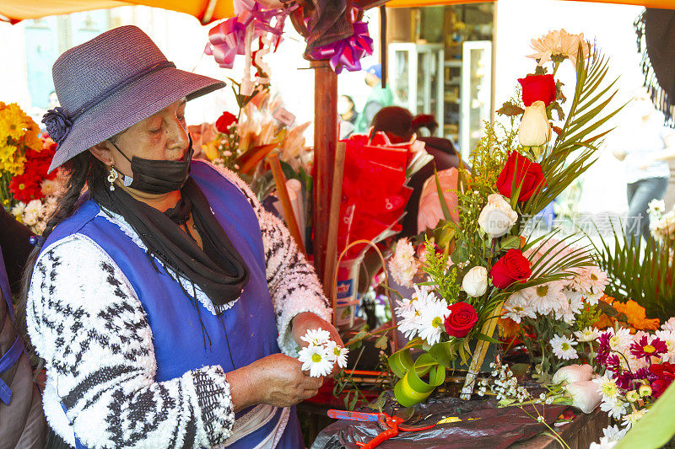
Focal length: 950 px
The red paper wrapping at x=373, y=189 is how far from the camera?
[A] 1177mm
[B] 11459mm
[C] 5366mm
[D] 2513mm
D
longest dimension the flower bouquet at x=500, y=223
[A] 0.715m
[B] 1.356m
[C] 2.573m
A
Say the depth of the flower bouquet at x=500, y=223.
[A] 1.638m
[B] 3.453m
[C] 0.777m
A
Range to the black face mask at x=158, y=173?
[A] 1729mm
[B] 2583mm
A
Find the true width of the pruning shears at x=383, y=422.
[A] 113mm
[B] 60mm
B
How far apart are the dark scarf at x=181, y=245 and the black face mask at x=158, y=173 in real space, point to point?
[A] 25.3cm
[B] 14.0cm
B
